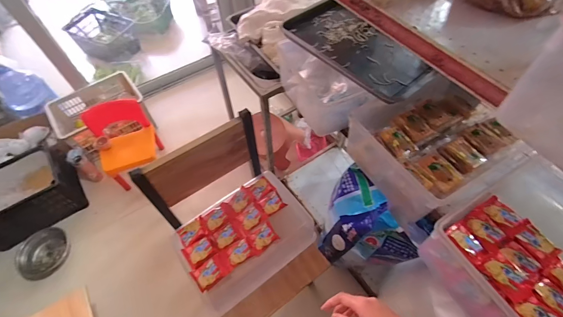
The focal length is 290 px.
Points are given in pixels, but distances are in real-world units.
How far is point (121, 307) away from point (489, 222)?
149.5 centimetres

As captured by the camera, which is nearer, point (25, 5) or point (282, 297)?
point (282, 297)

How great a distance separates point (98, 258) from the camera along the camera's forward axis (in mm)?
1403

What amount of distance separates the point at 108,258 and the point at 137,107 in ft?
2.506

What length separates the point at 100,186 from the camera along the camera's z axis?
1.537 m

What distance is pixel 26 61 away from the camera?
198.2 cm

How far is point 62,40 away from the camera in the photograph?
2020mm

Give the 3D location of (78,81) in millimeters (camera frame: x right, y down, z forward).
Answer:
(-1160, -440, 1646)

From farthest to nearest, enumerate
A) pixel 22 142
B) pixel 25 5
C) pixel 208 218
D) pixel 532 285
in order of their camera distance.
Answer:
pixel 22 142 → pixel 25 5 → pixel 208 218 → pixel 532 285

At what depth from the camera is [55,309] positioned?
1026mm

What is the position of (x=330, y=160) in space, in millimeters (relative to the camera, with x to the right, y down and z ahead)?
(243, 10, 1431)

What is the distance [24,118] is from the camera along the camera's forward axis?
1.660m

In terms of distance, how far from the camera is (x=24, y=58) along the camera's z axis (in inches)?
77.31

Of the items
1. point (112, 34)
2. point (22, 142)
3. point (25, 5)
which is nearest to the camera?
point (25, 5)

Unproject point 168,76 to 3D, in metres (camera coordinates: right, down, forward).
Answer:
(-0.802, -0.579, 2.048)

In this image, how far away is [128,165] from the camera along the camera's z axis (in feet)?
4.594

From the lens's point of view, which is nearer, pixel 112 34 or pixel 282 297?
pixel 282 297

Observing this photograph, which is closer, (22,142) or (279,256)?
(279,256)

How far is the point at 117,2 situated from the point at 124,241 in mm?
1725

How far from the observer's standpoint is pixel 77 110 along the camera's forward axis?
5.487ft

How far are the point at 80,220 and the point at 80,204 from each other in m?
0.104

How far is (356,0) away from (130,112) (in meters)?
1.239

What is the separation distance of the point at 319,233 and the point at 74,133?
1359mm
